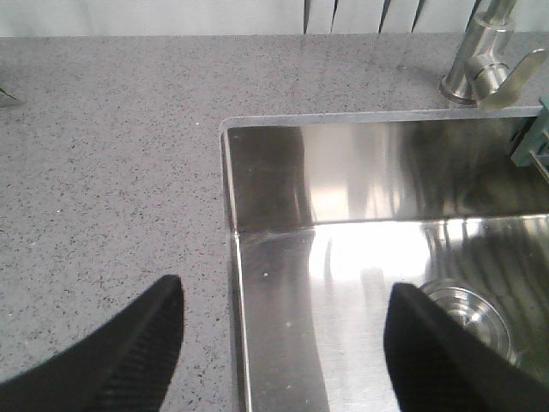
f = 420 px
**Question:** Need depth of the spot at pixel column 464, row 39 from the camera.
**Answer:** Somewhere near 0.460 m.

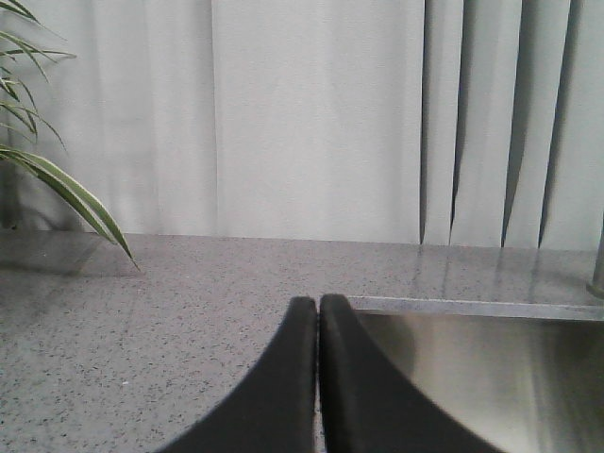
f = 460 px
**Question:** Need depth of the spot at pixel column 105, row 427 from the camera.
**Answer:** Somewhere near 0.280 m.

